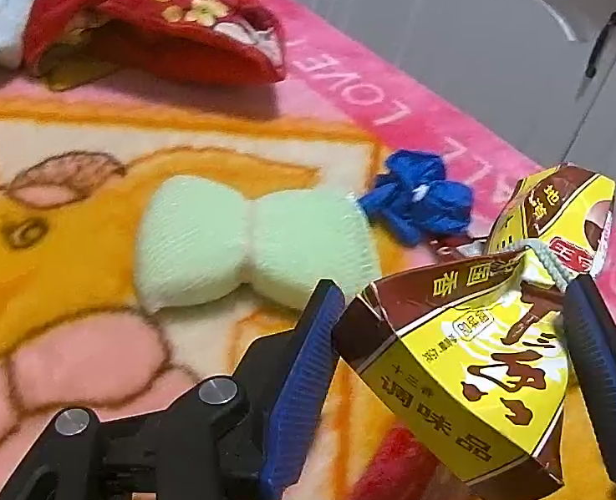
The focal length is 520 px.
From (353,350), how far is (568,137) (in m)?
0.89

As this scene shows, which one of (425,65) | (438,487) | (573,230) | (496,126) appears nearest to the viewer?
(573,230)

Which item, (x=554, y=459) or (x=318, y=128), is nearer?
(x=554, y=459)

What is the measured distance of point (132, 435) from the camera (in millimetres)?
84

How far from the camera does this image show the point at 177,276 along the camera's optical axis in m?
0.25

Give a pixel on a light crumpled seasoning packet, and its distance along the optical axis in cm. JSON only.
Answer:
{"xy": [483, 367], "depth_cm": 9.7}

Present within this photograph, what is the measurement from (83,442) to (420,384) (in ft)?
0.21

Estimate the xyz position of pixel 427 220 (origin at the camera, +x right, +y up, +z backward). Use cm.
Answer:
(7.7, 1.9, -32.6)

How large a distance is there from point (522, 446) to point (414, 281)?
42mm

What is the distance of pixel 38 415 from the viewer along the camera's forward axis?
0.681 feet

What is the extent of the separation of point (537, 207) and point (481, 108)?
0.95 m

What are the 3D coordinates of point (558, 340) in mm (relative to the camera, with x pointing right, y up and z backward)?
(55, -22, -105)

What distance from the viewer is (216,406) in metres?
0.08

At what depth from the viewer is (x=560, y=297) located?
0.12m

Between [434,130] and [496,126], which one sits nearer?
[434,130]

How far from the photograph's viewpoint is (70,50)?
0.40m

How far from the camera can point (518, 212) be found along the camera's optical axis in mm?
145

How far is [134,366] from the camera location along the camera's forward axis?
0.24 m
